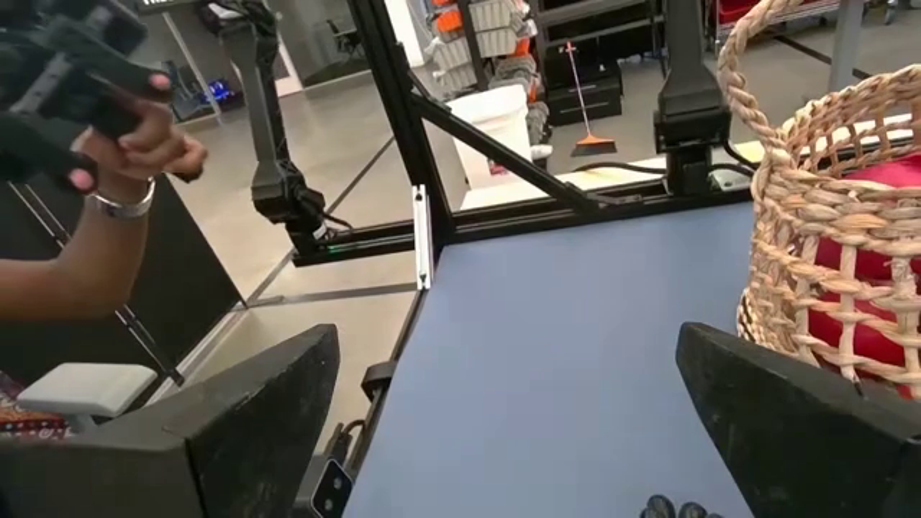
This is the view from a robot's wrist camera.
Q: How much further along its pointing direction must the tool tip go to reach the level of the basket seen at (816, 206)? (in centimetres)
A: 14.2 cm
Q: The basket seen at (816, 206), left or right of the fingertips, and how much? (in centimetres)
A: right by 17.7 cm
